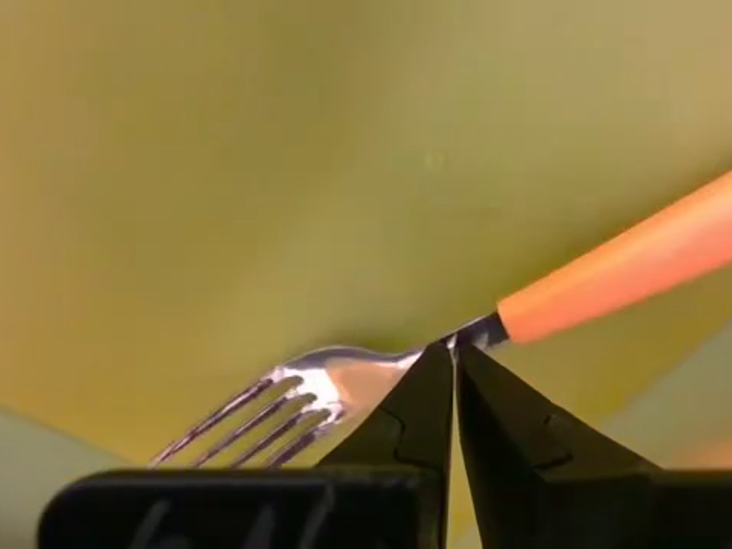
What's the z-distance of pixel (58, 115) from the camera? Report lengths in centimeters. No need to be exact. 10 centimeters.
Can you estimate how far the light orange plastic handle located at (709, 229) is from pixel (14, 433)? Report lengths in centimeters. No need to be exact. 17 centimeters.
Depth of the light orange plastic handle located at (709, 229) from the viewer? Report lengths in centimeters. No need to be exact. 10 centimeters.
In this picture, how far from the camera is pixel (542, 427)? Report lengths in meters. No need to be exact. 0.07 meters.
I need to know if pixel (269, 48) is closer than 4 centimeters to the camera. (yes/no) No.
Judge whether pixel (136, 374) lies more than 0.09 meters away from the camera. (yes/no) Yes.
